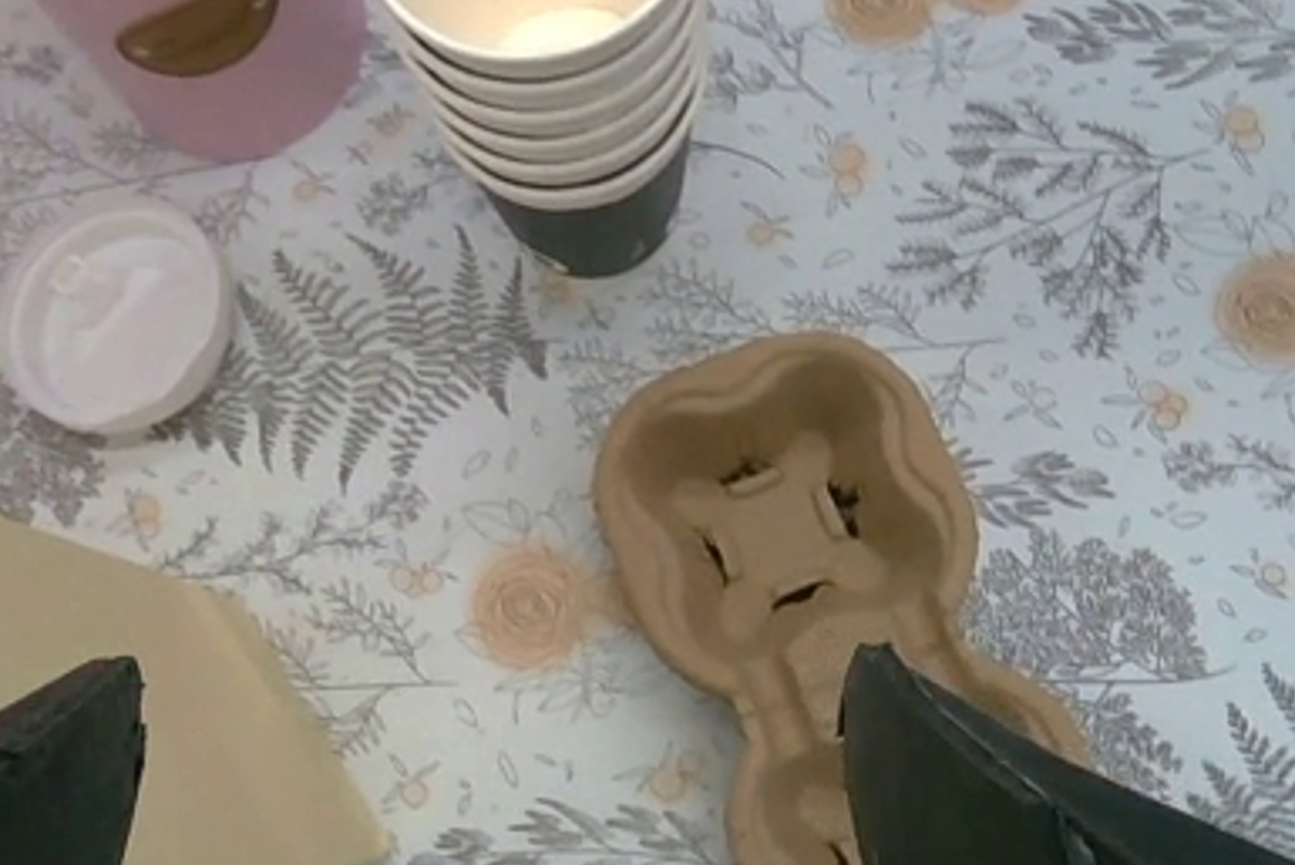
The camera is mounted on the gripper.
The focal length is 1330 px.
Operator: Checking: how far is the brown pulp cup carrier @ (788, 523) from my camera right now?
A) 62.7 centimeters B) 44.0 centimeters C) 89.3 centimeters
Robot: B) 44.0 centimeters
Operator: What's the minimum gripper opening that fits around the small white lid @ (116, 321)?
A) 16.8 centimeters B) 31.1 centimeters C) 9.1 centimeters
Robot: C) 9.1 centimeters
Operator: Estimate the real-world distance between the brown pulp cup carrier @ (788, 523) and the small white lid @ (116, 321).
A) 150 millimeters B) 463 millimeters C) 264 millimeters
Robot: C) 264 millimeters
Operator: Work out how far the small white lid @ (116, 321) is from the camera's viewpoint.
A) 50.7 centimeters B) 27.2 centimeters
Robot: A) 50.7 centimeters
